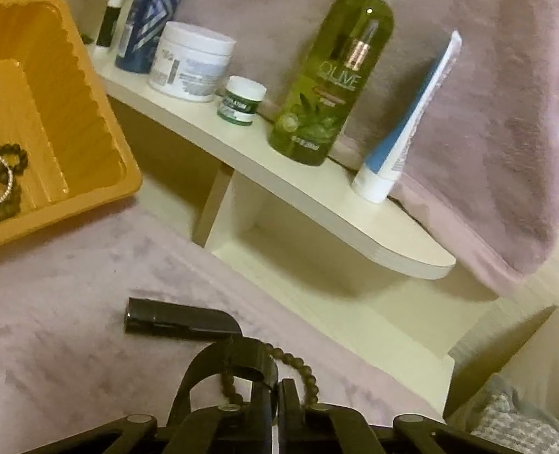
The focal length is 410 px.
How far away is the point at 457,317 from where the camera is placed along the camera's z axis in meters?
0.329

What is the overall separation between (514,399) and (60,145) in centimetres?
41.9

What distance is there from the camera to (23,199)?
0.279 meters

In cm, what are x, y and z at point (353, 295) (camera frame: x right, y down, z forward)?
(6.7, 6.1, 36.6)

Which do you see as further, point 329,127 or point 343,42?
point 329,127

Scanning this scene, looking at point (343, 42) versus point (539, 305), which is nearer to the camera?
point (343, 42)

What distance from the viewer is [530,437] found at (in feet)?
0.656

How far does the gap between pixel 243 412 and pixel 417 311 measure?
28.4cm

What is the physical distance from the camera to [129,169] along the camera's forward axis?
11.86 inches

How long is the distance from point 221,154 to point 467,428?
0.273 m

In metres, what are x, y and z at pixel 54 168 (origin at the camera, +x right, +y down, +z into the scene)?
(-0.190, -0.056, 0.312)

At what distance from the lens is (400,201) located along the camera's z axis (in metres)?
0.306

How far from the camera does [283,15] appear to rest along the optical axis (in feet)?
1.006

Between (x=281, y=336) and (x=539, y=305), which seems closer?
(x=281, y=336)

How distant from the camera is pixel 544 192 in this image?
0.819 ft

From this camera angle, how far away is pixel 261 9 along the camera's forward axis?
313 millimetres

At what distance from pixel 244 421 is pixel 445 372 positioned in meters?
0.300
